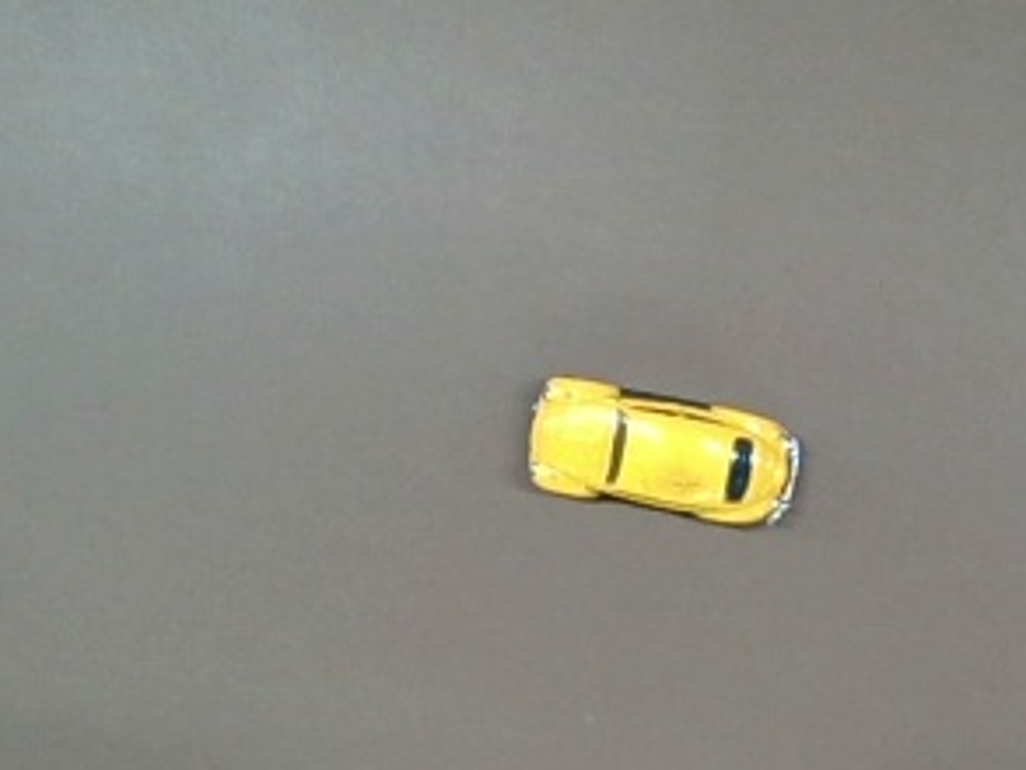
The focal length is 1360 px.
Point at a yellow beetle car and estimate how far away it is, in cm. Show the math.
Position in the image: (716, 463)
Edge pixels: (533, 428), (794, 481)
Size in pixels = √((794 − 533)² + (481 − 428)²) = 266 px
Actual size ≈ 10.7 cm
Depth = focal length × actual size ÷ size in pixels = 1360 × 10.7 ÷ 266 = 54.7 cm
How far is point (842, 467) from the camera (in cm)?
57.0
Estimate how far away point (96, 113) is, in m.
0.559
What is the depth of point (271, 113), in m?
0.556
